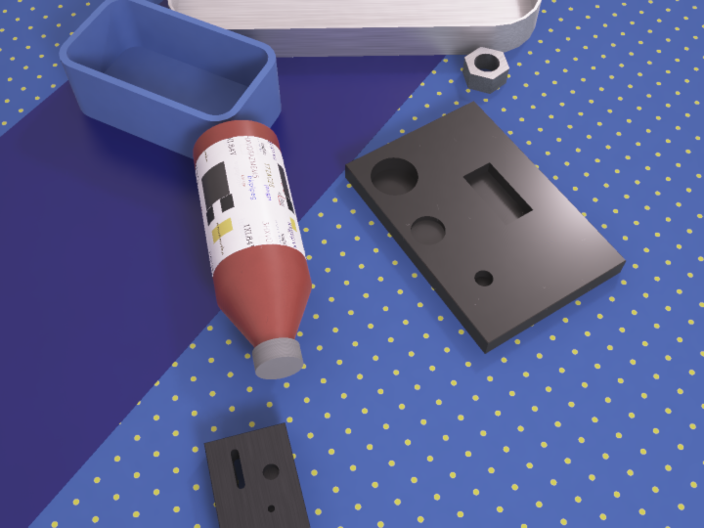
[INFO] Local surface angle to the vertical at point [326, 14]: 90°
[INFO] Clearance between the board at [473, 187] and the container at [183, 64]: 7 cm
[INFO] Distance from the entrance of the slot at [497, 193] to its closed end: 1 cm
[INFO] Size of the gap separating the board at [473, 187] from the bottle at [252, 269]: 5 cm
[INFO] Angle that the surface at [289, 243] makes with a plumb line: 45°
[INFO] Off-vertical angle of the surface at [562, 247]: 90°
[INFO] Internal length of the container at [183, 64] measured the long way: 14 cm
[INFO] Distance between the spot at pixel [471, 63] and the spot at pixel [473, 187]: 12 cm
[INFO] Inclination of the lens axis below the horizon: 58°
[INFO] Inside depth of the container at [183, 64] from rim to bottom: 5 cm
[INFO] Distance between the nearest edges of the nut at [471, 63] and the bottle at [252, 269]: 17 cm
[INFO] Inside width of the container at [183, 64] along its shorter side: 7 cm
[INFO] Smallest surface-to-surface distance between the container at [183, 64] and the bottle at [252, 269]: 1 cm
